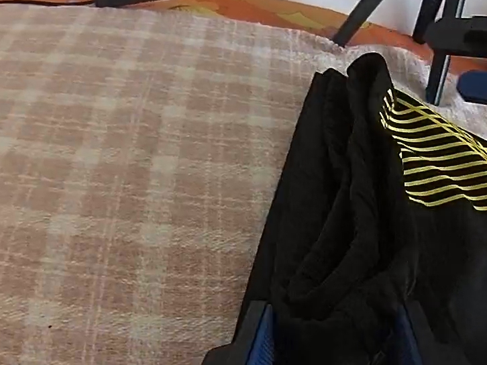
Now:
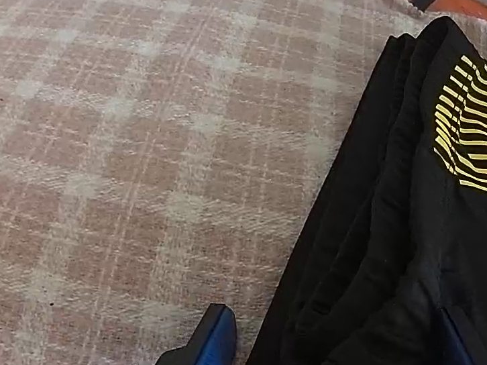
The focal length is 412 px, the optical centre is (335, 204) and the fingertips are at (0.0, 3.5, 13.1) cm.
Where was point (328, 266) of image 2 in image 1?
[296, 268]
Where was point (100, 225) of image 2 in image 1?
[85, 256]
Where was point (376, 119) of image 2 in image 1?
[313, 146]
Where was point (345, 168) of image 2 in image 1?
[292, 190]
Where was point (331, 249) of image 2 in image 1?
[295, 255]
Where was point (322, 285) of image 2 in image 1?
[294, 283]
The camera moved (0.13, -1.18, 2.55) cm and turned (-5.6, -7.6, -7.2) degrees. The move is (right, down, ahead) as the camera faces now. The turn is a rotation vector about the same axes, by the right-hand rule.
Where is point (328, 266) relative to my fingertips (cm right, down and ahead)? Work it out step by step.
In image 1: (296, 268)
Lens distortion: small
Without the rotation = (296, 268) rotated by (5.6, 7.6, 7.2) degrees = (346, 225)
Shift in y = 225 - 266 = -41 px
Pixels from centre = 225 - 204 = 21 px
Depth = (focal length * move down - pixels from centre * move ahead) / shift = (412 * (-1.18) - 21 * 2.55) / (-41) = (-486.16 - 53.55) / (-41) = -539.71 / (-41) = 13.2 cm
Right of the camera = (x - centre x) * depth / focal length = (328 - 335) * 13.2 / 412 = -0.2 cm
Down from the camera = (y - centre y) * depth / focal length = (266 - 204) * 13.2 / 412 = 2.0 cm
From the fingertips = (right, down, depth) - fingertips = (-0.2, 2.0, 13.2) - (0.0, 3.5, 13.1) = (-0.2, -1.5, 0.1) cm
Would closing now pinch that exact spot? maybe
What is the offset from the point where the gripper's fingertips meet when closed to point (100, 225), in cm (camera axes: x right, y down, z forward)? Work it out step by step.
In image 1: (85, 256)
Lens distortion: too large to triangulate
Estimated depth ≈ 12.1 cm
Right of the camera ≈ -7.8 cm
Down from the camera ≈ 0.7 cm
From the fingertips = (right, down, depth) - fingertips = (-7.8, 0.7, 12.1) - (0.0, 3.5, 13.1) = (-7.8, -2.8, -1.0) cm
Would closing now pinch that exact spot? no
